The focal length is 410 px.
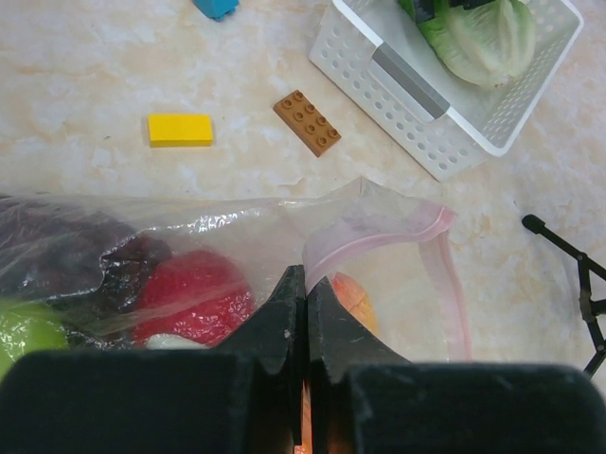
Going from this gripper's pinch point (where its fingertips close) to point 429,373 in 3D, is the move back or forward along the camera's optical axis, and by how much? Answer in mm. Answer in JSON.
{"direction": "back", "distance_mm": 116}

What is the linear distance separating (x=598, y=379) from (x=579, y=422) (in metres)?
0.506

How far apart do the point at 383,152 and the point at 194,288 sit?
24.1 cm

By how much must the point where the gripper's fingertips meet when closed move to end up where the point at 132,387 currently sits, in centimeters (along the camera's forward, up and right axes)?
(-11.7, 0.7, -1.4)

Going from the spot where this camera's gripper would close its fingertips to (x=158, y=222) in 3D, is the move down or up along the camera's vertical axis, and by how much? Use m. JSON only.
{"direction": "up", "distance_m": 0.023}

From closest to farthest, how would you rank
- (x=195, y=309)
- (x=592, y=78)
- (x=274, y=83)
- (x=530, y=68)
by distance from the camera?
(x=195, y=309) → (x=274, y=83) → (x=530, y=68) → (x=592, y=78)

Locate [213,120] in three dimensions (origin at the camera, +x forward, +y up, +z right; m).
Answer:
(0.364, 0.095, -0.080)

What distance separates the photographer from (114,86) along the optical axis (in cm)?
34.3

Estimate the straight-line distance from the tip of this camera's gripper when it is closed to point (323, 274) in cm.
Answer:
1.6

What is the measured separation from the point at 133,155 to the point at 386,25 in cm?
33.6

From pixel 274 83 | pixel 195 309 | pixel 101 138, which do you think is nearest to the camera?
pixel 195 309

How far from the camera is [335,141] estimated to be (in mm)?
394

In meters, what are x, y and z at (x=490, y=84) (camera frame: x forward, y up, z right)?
(0.435, 0.153, 0.200)

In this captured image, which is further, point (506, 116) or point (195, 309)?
point (506, 116)

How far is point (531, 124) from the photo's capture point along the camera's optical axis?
52.1cm

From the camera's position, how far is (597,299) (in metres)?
0.427

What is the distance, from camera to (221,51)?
1.283 ft

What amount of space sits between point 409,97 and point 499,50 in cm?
14.6

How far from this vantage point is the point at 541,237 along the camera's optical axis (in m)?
0.458

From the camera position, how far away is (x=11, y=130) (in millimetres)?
303

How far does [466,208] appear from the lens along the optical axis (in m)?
0.434

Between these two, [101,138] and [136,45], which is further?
[136,45]

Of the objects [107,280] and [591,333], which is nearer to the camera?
[107,280]

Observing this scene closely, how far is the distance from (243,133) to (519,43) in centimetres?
30.1

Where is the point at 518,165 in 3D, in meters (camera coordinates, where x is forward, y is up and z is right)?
(0.485, 0.073, 0.257)

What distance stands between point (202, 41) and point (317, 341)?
377mm

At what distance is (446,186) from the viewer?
1.428 ft
